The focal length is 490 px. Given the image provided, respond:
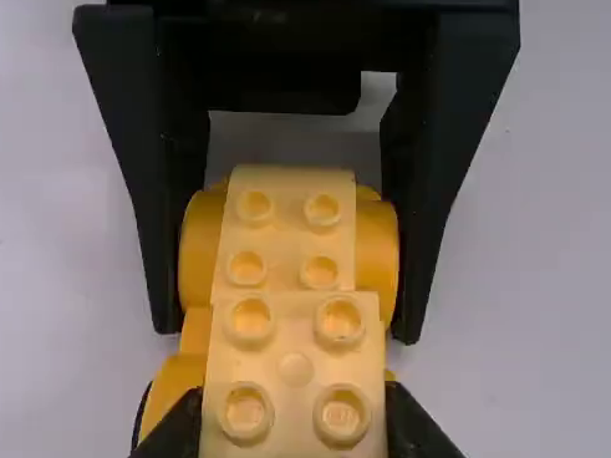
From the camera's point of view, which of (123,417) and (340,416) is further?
(123,417)

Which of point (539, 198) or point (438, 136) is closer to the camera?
point (438, 136)

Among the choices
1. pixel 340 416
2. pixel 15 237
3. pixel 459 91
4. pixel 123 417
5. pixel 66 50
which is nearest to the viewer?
pixel 340 416

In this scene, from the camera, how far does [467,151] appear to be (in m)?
0.11

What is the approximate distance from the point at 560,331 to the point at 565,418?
2.5 centimetres

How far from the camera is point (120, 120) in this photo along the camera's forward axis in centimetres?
10.7

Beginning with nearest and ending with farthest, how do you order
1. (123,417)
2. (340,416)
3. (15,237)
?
(340,416)
(123,417)
(15,237)

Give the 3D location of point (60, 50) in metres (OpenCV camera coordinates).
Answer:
(-0.103, -0.075, 0.200)

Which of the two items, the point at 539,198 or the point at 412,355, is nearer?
the point at 412,355

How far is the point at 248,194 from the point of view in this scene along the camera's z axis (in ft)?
0.37

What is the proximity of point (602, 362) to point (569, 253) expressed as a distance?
36 millimetres

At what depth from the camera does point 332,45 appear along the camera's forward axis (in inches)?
4.90

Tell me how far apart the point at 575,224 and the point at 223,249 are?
123mm

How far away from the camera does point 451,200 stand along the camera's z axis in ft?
0.38

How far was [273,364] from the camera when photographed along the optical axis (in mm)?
89

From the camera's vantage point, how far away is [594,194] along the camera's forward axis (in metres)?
0.17

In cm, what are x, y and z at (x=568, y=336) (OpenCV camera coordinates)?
(7.8, 3.2, 14.5)

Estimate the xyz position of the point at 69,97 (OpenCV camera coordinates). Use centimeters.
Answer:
(-9.2, -5.1, 18.6)

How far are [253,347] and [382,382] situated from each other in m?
0.02

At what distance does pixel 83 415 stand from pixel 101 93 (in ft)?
0.28

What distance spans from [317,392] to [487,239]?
0.10 metres

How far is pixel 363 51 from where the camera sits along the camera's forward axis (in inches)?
5.03

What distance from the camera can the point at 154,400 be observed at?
0.10 m
